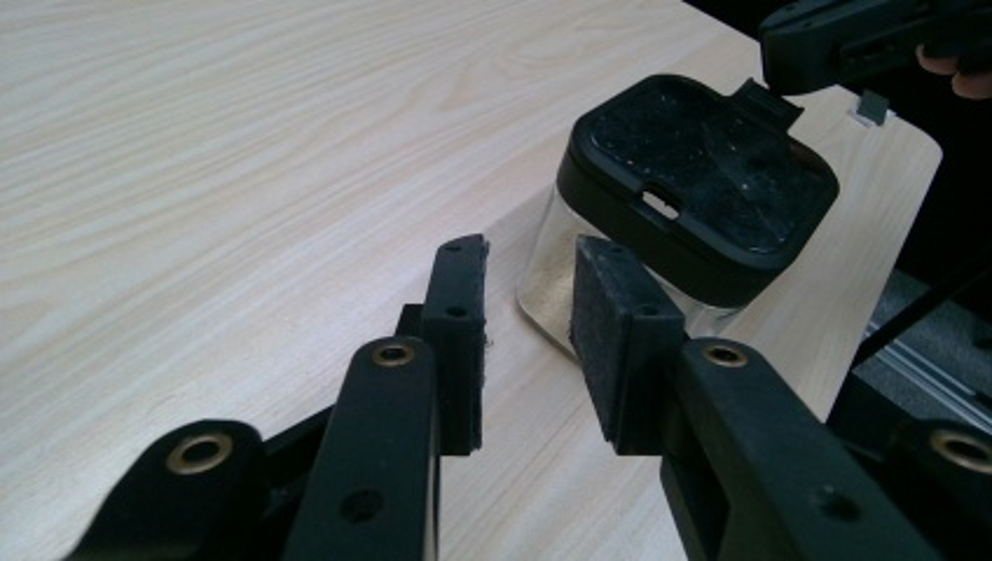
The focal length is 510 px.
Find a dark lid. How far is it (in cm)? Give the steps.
Position in the image: (684, 150)
Opposite edges: (607, 100), (800, 245)
Size in the image = √((800 - 607)² + (245 - 100)²) = 241 px
Actual size ≈ 7.2 cm
Distance from the camera = focal length · actual size / size in the image = 510 · 7.2 / 241 = 15.2 cm
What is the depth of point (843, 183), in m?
0.325
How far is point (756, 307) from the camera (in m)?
0.246
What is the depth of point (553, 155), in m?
0.285
